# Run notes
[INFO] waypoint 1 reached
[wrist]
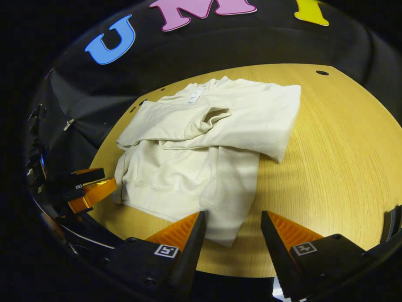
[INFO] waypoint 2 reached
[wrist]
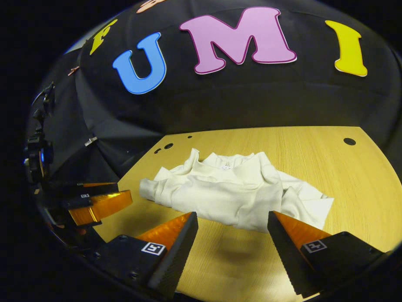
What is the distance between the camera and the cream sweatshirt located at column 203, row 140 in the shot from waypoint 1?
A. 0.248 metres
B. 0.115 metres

A. 0.248 metres

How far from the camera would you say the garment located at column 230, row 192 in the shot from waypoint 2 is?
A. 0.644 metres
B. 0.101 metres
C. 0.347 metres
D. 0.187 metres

C. 0.347 metres

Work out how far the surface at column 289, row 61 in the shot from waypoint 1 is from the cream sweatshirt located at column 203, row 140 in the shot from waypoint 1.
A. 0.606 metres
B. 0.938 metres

A. 0.606 metres

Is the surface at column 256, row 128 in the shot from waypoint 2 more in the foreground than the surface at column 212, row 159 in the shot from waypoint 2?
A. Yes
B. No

B. No

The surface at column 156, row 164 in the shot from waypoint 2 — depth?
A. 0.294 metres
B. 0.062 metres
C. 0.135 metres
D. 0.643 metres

D. 0.643 metres

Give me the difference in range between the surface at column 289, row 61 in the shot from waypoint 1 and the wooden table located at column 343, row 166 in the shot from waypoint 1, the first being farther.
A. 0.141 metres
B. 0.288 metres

B. 0.288 metres

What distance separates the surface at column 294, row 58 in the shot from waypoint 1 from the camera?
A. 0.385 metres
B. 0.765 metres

A. 0.385 metres

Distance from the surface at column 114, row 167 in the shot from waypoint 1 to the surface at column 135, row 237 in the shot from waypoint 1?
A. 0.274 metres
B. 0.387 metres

A. 0.274 metres

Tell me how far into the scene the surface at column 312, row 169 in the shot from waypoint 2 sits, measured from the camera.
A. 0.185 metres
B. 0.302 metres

B. 0.302 metres

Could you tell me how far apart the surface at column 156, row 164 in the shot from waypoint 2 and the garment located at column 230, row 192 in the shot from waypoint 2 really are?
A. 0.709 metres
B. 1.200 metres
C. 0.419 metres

C. 0.419 metres

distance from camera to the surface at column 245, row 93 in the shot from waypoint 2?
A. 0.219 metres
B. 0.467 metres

B. 0.467 metres

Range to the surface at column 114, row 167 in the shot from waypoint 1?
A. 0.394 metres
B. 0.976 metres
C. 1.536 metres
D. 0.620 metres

A. 0.394 metres

